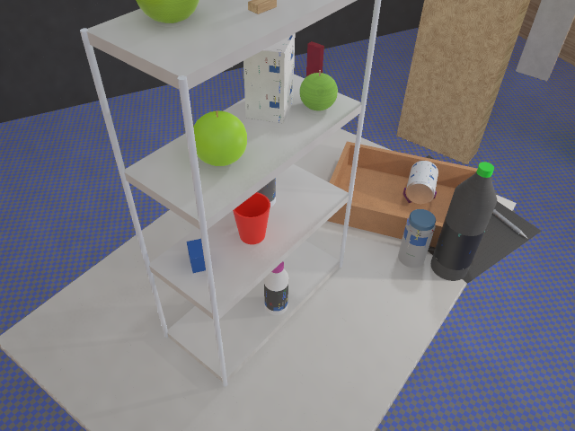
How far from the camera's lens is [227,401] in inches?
38.48

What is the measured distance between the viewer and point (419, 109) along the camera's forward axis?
272.8 cm

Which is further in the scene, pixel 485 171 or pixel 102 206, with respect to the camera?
pixel 102 206

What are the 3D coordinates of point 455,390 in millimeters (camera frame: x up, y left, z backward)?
(-626, -603, -1813)

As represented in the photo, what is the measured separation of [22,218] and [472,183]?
2.12 metres

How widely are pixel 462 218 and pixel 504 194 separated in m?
1.68

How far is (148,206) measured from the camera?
2465 millimetres

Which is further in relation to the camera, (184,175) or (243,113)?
(243,113)

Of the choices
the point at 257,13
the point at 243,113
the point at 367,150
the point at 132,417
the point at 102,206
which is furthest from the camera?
the point at 102,206

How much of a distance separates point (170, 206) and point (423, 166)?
83.9cm

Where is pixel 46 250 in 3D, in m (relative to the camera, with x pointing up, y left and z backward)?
(-0.157, 1.070, -2.247)

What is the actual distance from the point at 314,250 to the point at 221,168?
0.52 m

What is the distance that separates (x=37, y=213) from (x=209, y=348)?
5.721 ft

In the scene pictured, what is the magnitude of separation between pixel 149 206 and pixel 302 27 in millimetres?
1944

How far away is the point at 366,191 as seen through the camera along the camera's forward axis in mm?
1417

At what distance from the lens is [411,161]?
4.664ft

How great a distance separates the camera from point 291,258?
1219 mm

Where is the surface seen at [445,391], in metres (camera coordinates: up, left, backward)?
(-0.628, -0.564, -1.810)

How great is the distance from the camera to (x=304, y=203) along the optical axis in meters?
1.04

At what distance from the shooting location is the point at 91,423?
0.94 meters

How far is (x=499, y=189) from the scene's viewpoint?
2.60 meters

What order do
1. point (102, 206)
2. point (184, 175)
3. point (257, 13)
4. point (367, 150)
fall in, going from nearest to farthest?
point (257, 13) → point (184, 175) → point (367, 150) → point (102, 206)

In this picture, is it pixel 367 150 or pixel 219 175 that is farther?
pixel 367 150
